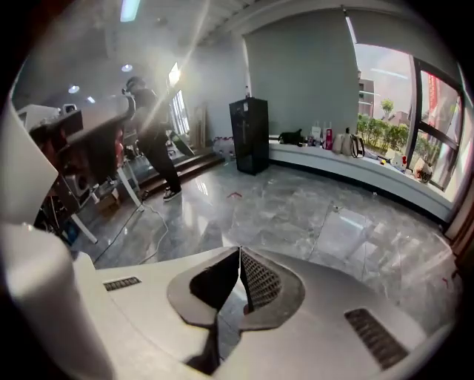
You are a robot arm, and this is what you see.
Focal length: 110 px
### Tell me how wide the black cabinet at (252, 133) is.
Something like 57 centimetres.

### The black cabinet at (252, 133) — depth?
Roughly 147 centimetres from the viewpoint.

